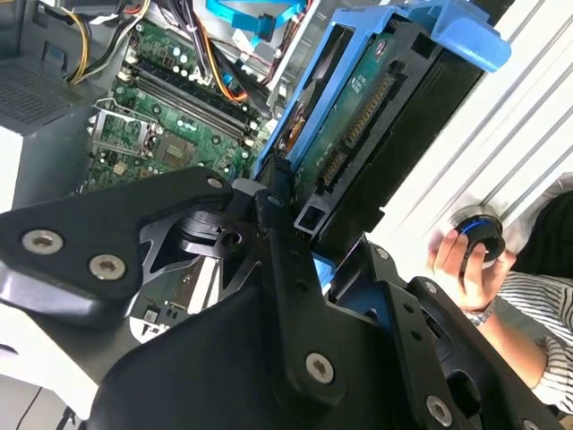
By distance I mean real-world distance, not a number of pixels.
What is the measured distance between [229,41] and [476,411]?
0.34 metres

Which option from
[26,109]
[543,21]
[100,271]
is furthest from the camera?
[543,21]

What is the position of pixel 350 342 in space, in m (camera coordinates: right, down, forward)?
(0.015, 0.029, 0.080)

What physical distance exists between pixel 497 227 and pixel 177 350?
0.50 metres

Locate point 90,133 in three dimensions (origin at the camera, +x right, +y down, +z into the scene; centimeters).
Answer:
(-21.8, -8.9, 39.7)

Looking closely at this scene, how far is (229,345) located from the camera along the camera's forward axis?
6.7 cm

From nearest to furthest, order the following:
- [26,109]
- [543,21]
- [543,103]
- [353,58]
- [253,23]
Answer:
1. [353,58]
2. [253,23]
3. [26,109]
4. [543,21]
5. [543,103]

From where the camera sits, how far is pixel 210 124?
41.0 cm

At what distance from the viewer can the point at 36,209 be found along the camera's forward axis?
0.07m

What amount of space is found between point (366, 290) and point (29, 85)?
15.18 inches

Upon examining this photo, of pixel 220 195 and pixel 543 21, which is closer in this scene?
pixel 220 195

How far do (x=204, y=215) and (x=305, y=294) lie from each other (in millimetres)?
41

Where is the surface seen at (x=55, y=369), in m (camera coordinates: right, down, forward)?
(-0.040, 0.028, 0.062)

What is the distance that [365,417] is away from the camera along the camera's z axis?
0.212ft

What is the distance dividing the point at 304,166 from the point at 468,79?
63mm

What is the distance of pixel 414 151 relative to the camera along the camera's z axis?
0.365ft

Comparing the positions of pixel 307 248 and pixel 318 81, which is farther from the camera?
pixel 318 81

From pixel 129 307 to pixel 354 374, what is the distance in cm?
4.7

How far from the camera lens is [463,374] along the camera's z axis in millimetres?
96

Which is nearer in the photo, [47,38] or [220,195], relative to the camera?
[220,195]

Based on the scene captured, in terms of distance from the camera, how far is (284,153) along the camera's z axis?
177mm

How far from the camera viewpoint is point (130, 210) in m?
0.08

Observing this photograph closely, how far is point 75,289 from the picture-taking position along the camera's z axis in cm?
6.0
